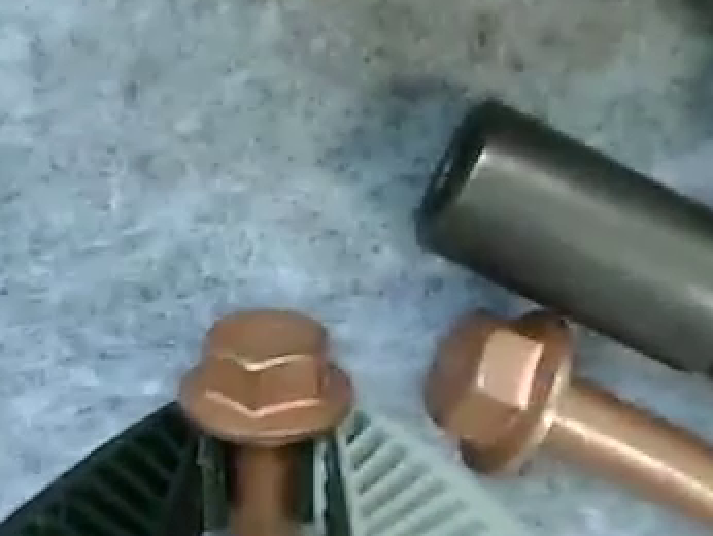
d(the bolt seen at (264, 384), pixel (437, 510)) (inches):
1
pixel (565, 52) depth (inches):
4
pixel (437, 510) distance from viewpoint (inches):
4
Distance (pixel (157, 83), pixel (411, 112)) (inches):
1
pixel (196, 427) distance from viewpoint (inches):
4
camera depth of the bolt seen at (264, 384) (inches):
4
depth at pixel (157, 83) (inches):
4
